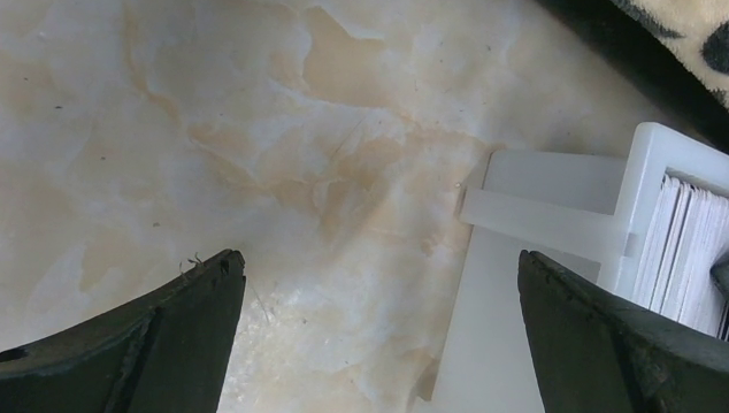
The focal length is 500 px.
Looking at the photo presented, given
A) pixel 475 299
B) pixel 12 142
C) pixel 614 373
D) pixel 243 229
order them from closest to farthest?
pixel 614 373
pixel 12 142
pixel 243 229
pixel 475 299

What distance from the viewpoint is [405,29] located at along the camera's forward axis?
0.18 m

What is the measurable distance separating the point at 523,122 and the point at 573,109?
31 millimetres

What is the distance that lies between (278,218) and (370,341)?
0.06m

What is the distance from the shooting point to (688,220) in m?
0.15

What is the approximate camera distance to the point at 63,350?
0.249 ft

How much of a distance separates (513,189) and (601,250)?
0.05 m

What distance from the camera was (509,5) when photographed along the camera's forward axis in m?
0.20

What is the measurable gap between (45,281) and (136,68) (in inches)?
2.64

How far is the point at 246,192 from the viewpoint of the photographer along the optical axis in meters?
0.17

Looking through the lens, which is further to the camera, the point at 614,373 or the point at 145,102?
the point at 145,102

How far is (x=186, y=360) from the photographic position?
10.8 centimetres

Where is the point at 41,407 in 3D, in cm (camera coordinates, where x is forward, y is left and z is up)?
(6.3, 4.0, -2.5)

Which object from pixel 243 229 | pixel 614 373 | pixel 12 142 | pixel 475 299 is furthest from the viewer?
pixel 475 299

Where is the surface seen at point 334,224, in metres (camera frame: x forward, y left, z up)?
(0.183, 0.011, -0.007)

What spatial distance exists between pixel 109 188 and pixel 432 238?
0.389 ft

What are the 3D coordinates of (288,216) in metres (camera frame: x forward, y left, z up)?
(0.174, 0.027, -0.003)

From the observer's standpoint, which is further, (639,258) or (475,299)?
(475,299)

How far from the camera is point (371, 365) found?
0.657 feet

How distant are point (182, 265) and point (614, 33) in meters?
0.22

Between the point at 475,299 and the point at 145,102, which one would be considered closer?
the point at 145,102

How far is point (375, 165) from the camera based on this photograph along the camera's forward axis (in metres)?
0.19

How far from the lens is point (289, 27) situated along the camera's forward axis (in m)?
0.16
